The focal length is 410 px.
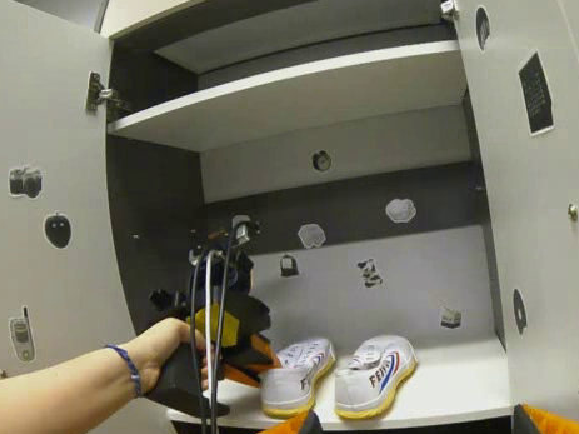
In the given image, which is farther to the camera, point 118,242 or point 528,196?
point 118,242

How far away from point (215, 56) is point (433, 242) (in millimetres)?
559

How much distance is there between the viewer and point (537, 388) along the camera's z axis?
22.5cm

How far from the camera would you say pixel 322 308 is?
2.278 feet

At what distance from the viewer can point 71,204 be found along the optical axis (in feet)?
1.504

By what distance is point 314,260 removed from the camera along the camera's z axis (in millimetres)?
697

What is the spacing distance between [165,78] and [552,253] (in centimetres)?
70.3

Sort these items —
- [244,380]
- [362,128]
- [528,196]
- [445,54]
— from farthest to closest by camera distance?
1. [362,128]
2. [244,380]
3. [445,54]
4. [528,196]

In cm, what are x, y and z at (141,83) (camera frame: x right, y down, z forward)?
(-26.6, -25.0, 61.8)

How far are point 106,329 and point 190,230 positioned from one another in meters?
0.283

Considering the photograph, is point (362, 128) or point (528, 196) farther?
point (362, 128)

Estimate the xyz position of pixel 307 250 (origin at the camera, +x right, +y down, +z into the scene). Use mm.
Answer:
(30, 67, 702)

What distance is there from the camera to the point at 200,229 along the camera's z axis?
2.429 feet

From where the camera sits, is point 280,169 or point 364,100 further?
point 280,169

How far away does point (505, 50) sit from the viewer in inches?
8.09

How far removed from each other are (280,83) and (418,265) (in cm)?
39.6

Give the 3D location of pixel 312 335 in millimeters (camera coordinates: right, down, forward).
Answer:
(33, 244, 702)

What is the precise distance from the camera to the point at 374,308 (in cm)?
66.1

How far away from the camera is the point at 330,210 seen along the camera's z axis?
687 millimetres

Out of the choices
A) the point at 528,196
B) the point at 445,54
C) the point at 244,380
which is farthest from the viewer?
the point at 244,380

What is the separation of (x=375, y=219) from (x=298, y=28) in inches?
15.80

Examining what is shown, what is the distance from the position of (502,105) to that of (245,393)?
0.545 meters

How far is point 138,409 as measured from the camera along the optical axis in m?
0.467
